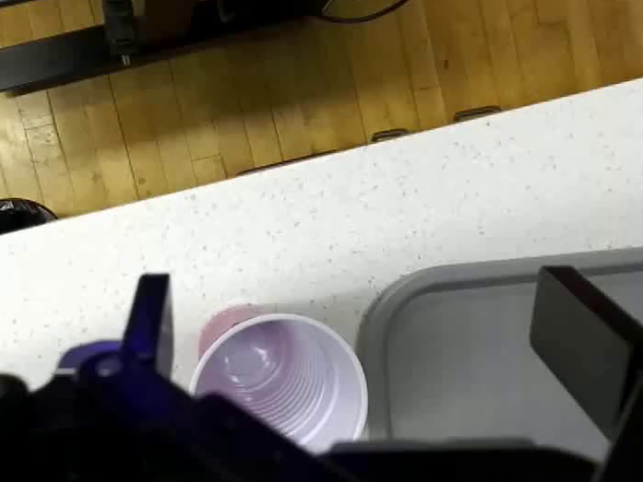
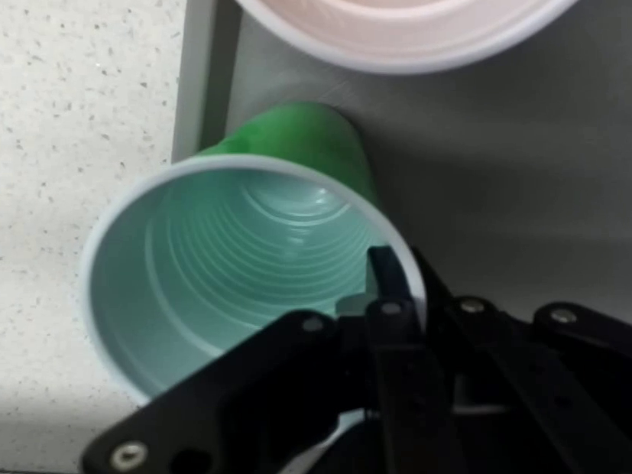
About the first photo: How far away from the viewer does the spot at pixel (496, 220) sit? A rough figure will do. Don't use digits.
Nineteen inches.
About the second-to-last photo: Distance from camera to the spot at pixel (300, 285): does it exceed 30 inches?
No.
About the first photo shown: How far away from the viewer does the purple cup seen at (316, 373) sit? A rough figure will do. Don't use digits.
Sixteen inches.
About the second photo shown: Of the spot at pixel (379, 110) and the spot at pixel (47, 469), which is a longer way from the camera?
The spot at pixel (47, 469).
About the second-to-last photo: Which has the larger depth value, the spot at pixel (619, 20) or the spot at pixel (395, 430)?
The spot at pixel (619, 20).
